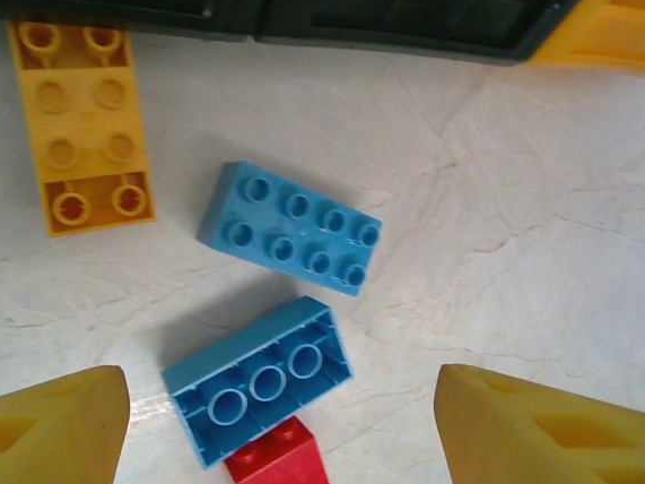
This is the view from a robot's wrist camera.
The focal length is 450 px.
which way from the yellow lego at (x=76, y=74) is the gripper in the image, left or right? right
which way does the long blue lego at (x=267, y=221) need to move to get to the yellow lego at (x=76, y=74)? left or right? left
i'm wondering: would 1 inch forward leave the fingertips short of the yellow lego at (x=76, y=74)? yes
